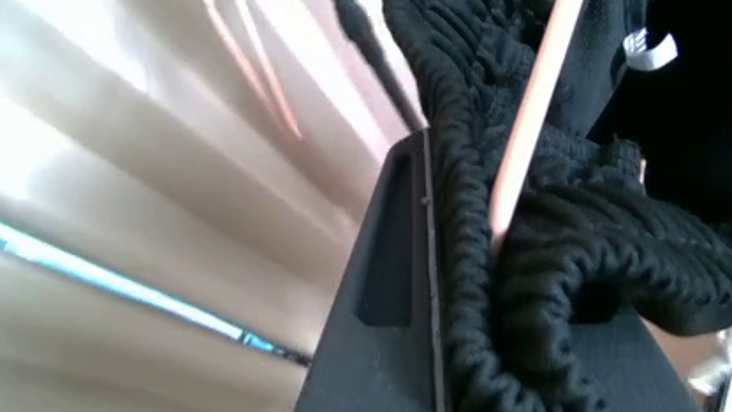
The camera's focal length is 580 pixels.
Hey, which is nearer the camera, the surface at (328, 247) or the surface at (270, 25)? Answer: Comparing the surface at (328, 247) with the surface at (270, 25), the nearer to the camera is the surface at (270, 25).
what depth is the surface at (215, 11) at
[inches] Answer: Seen from the camera, the surface at (215, 11) lies at a depth of 30.0 in.
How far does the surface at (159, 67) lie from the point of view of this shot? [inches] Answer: By my estimate, the surface at (159, 67) is 28.4 in from the camera.
